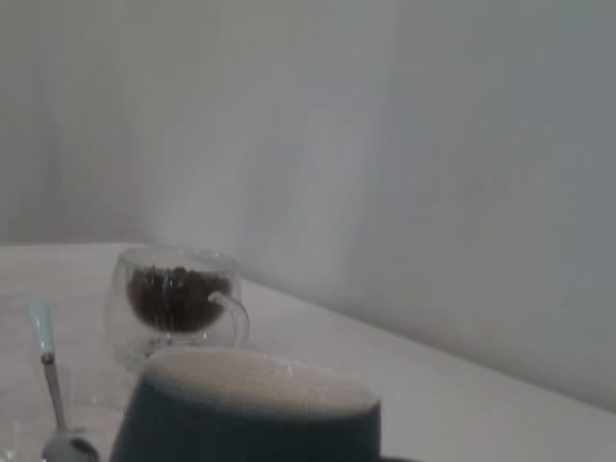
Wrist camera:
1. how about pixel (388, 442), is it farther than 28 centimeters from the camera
Yep.
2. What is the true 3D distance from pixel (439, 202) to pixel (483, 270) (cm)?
Somewhere around 7.4 centimeters.
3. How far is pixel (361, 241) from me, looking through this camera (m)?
It's roughly 0.601 meters from the lens.
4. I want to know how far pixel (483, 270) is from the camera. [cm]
Roughly 52.3 centimeters.
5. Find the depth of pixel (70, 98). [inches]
35.8 inches from the camera.
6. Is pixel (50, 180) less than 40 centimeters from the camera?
Nope.
